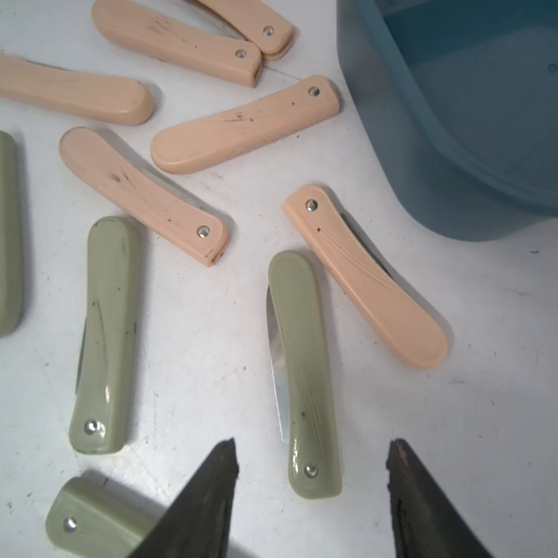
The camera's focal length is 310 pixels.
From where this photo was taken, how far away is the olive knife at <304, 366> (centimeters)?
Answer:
13.8 cm
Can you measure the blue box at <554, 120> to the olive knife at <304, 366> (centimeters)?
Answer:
17.7 cm
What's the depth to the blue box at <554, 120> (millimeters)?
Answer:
166 mm
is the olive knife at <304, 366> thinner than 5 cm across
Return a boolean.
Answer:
true
